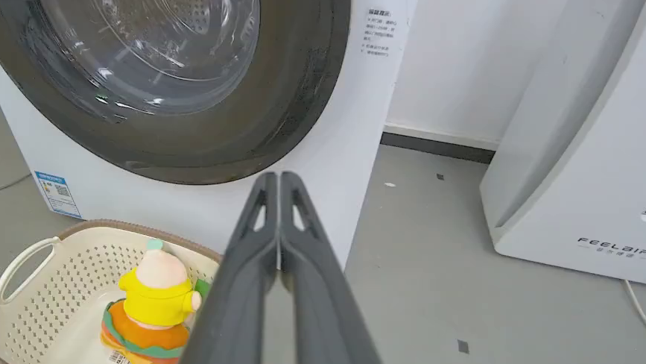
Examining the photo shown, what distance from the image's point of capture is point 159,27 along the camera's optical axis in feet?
1.474

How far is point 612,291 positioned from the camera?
776mm

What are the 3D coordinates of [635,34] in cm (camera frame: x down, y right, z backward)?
(-18.8, 39.7, -49.8)

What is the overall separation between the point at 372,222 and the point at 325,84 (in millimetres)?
506

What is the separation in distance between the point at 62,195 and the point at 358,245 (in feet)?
1.943

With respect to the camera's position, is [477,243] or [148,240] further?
[477,243]

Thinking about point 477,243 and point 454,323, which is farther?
point 477,243

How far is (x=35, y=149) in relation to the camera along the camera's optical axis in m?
0.576

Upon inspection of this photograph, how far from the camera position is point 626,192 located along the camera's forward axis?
640mm

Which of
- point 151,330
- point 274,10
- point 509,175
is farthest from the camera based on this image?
point 509,175

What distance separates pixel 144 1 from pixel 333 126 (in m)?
0.290

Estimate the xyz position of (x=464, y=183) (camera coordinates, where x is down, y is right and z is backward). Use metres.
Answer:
(0.001, 0.353, -0.984)

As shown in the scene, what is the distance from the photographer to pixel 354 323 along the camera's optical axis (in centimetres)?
6.5

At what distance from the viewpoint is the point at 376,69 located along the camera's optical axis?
0.404 metres

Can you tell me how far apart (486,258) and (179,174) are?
2.083 feet

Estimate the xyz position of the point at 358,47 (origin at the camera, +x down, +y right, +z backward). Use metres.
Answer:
(-0.143, 0.037, -0.391)

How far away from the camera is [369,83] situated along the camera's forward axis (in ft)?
1.361

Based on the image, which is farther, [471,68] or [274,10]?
[471,68]

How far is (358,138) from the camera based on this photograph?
1.525 ft

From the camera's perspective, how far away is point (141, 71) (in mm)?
489

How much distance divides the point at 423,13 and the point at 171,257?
72.4 centimetres

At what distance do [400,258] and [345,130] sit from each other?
0.399m

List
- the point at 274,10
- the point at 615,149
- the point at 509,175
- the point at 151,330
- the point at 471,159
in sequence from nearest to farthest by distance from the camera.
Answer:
1. the point at 274,10
2. the point at 151,330
3. the point at 615,149
4. the point at 509,175
5. the point at 471,159
